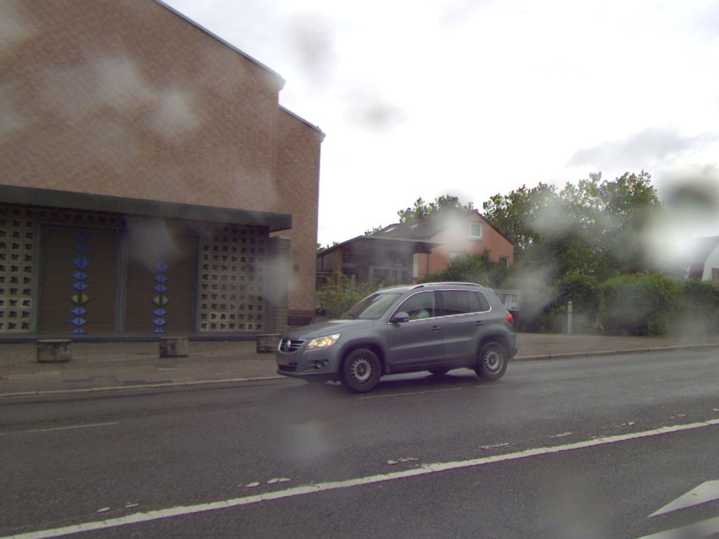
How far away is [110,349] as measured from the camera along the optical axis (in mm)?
15223

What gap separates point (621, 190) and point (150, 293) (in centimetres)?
5406

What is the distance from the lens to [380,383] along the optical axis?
966 centimetres

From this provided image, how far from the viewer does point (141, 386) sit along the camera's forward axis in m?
10.0

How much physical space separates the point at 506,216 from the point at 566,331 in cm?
5752

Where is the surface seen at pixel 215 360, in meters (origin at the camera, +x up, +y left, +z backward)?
(-1.76, 2.84, -12.68)

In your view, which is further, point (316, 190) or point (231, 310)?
point (316, 190)

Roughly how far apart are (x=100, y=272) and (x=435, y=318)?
12519 mm

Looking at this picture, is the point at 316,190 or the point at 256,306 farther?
the point at 316,190

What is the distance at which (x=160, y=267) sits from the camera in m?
19.8

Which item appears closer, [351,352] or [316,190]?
[351,352]

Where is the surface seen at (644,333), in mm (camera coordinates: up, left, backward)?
(-2017, -9377, -19626)

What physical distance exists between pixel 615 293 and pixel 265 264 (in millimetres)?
12307

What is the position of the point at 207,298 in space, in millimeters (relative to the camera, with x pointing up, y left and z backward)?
(-908, 4832, -20276)

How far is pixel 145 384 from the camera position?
10298mm

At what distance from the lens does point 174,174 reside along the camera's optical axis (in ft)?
77.2

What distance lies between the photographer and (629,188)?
6448 cm

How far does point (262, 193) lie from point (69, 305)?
882 centimetres

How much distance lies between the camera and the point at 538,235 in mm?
48335

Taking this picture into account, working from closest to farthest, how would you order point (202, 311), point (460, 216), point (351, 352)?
point (351, 352)
point (202, 311)
point (460, 216)

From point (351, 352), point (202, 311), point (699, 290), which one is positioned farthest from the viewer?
point (699, 290)

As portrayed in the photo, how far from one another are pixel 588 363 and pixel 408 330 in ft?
15.2

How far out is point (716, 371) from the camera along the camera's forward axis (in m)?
10.3
